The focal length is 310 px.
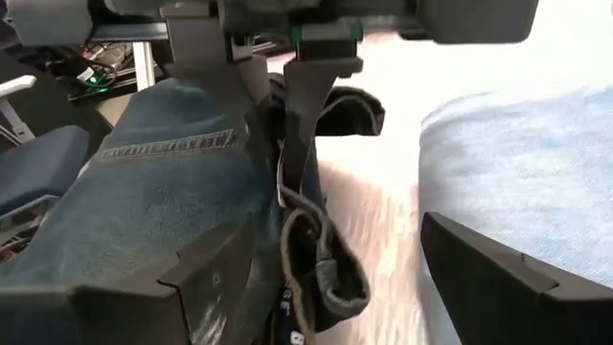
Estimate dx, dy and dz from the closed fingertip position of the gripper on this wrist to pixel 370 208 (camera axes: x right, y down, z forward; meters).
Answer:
(0.038, 0.009, 0.130)

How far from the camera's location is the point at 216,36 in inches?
4.60

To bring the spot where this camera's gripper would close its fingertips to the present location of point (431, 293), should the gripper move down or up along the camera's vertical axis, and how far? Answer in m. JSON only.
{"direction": "down", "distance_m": 0.051}

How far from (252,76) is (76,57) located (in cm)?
71.4

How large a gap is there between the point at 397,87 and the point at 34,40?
0.993 ft

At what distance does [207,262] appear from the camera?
0.069 meters

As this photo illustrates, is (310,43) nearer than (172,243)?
Yes

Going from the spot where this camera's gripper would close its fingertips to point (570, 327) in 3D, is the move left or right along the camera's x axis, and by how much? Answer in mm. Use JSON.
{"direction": "right", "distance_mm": 34}

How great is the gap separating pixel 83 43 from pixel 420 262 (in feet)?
0.677

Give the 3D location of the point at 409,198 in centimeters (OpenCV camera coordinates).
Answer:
(7.7, 1.9, 23.4)

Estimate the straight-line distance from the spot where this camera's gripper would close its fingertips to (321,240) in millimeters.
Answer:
37

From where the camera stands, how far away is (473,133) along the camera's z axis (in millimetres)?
244

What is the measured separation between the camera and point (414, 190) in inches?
9.37

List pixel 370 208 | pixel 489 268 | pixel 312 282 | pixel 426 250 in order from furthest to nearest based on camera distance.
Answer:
pixel 370 208, pixel 312 282, pixel 426 250, pixel 489 268

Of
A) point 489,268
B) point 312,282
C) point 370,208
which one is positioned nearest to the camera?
point 489,268

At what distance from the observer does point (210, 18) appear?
11.5 centimetres

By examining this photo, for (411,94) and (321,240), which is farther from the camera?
(411,94)

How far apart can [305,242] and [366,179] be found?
127mm

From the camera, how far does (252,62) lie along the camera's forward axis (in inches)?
5.08

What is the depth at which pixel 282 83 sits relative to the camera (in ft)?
0.507

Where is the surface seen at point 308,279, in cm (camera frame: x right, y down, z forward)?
(0.0, 4.9, 14.2)

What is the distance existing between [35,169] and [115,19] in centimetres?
157.2

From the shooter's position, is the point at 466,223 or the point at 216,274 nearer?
the point at 216,274

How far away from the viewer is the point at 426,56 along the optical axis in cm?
36.2

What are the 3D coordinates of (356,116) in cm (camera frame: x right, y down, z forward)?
(3.1, -3.6, 19.3)

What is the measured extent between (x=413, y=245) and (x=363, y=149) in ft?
0.363

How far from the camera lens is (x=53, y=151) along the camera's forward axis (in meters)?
1.336
